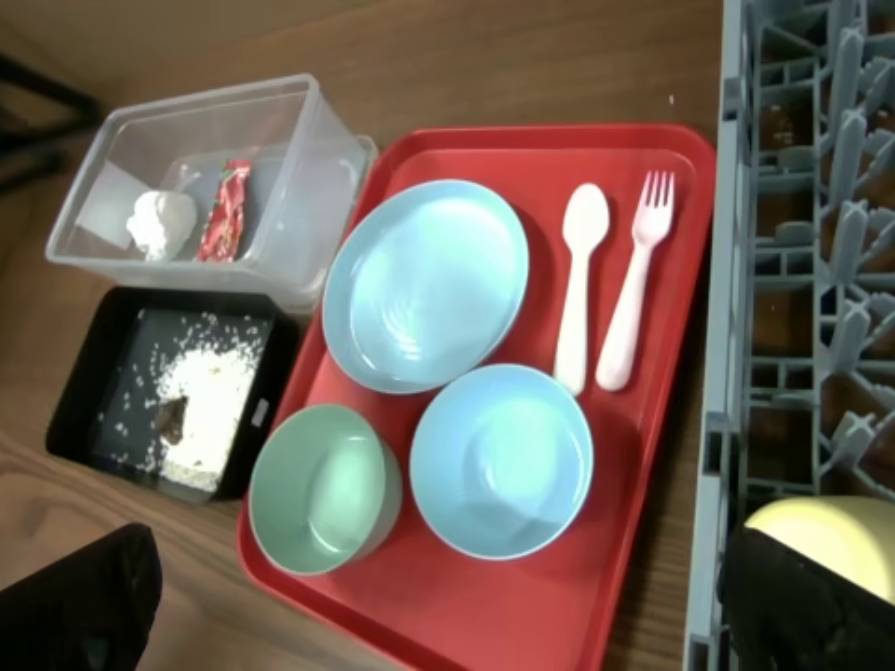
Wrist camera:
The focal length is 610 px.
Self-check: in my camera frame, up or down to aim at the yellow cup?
Down
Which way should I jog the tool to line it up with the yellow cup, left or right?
Right
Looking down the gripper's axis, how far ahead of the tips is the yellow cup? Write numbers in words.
Nine centimetres
